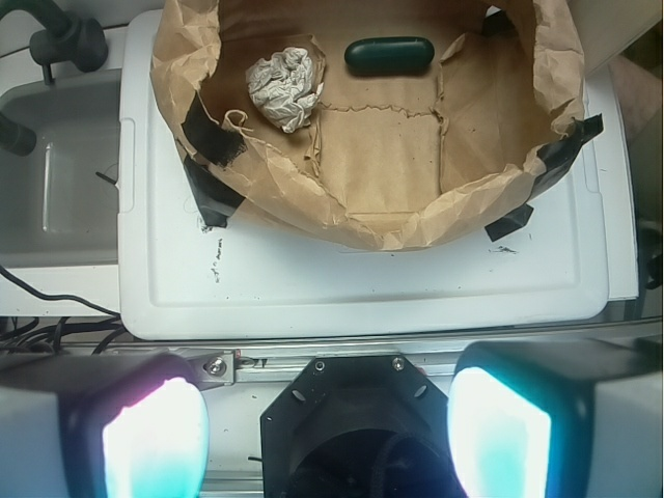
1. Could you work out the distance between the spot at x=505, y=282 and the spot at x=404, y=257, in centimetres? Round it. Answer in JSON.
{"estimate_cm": 9}
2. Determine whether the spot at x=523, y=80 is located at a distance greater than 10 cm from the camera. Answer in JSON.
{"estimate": true}
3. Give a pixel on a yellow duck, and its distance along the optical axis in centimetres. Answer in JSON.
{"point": null, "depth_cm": null}
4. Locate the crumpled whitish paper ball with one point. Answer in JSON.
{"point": [283, 86]}
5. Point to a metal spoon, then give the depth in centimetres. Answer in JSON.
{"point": null, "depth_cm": null}
